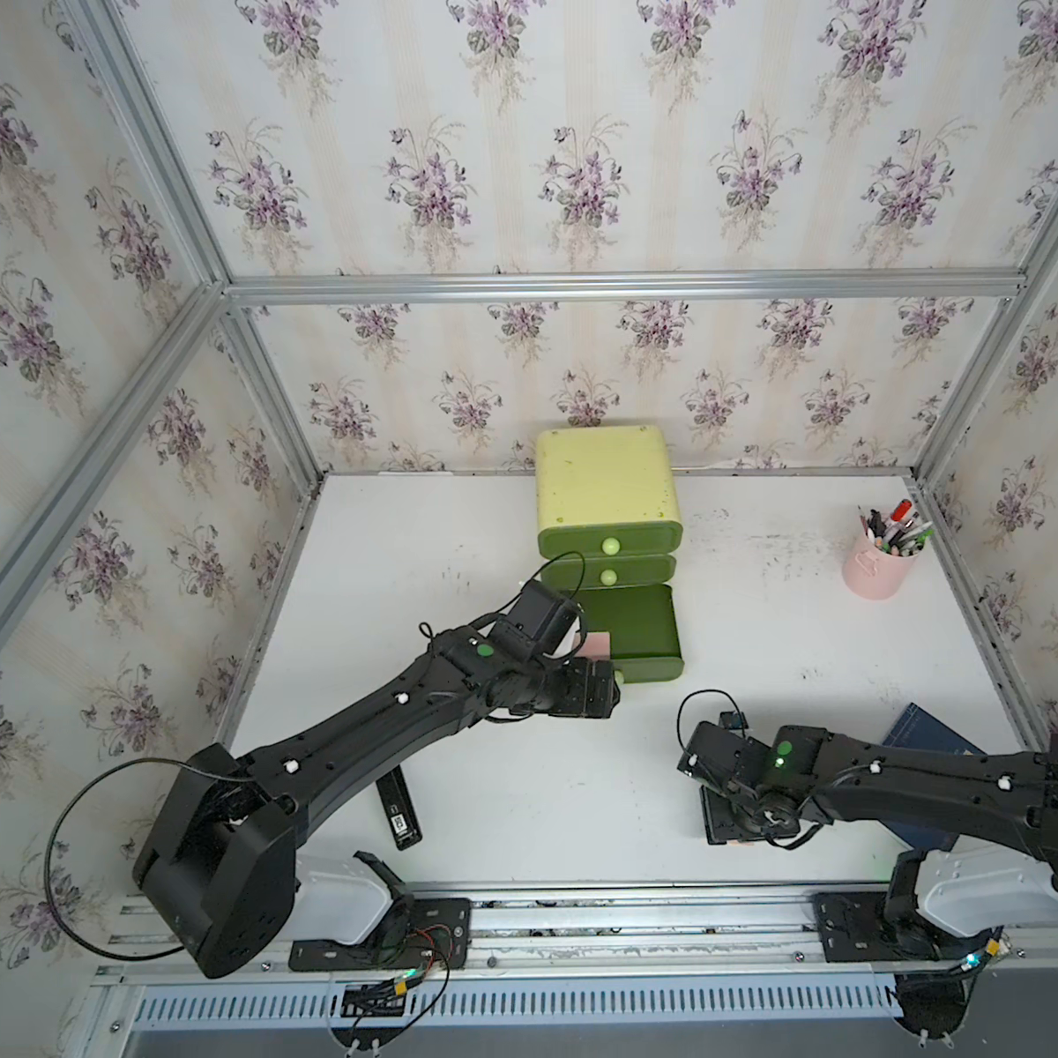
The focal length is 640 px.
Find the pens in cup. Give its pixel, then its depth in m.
(901, 532), 1.012 m
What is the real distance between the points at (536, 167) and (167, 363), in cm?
54.0
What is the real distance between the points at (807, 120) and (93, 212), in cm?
87.1
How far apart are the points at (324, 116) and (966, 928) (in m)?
1.153
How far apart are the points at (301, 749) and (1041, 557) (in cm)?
105.2
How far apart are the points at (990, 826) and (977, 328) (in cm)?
85.0
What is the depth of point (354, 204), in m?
0.894
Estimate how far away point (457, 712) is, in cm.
55.1
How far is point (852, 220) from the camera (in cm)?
93.0
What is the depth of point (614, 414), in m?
1.182
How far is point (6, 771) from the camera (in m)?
0.631
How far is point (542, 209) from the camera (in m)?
0.908
